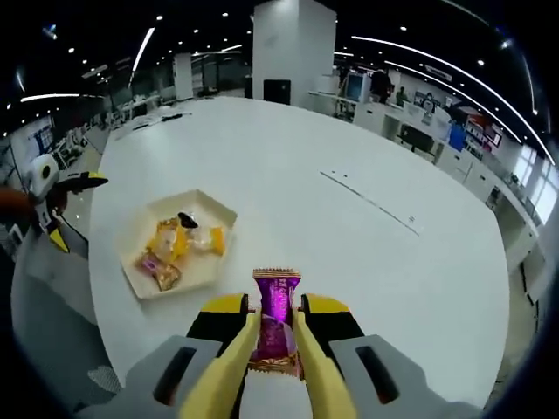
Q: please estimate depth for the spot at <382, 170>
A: Roughly 497 mm.
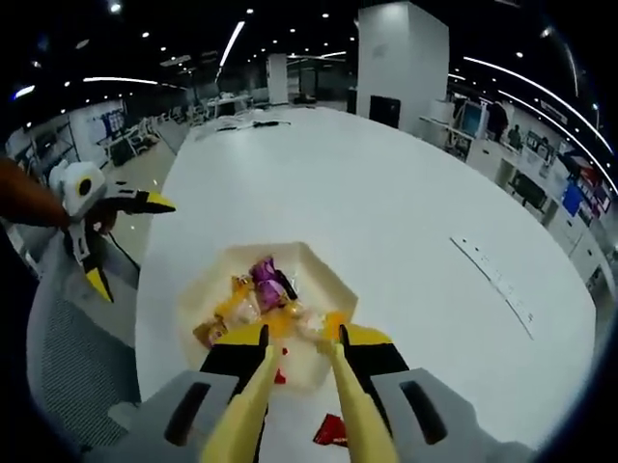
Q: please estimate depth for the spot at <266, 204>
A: Roughly 420 mm.
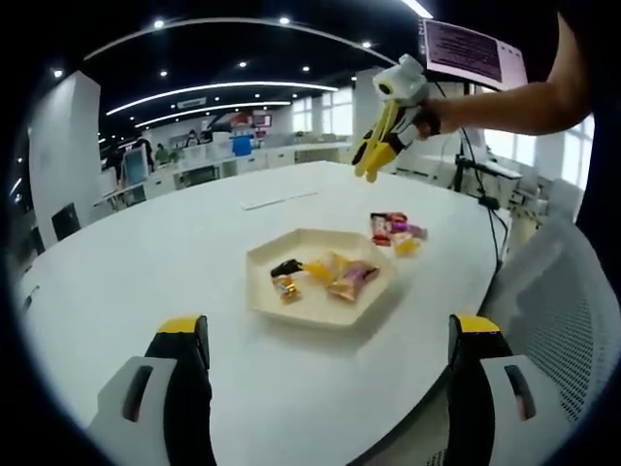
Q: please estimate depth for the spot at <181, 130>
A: Roughly 4901 mm.
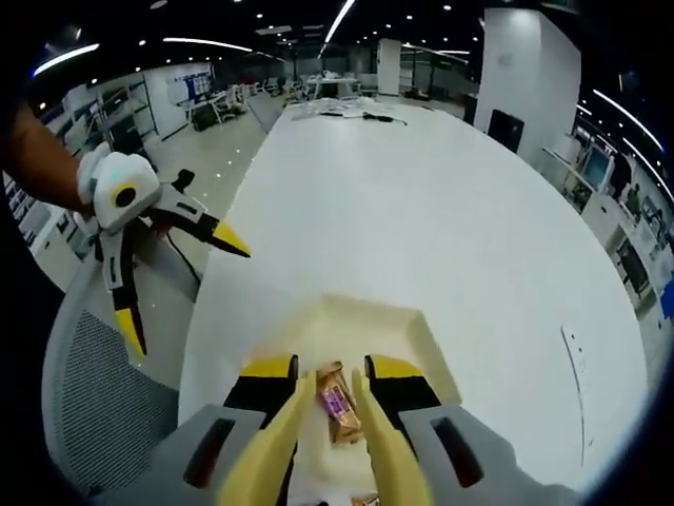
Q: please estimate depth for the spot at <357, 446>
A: Roughly 158 mm.
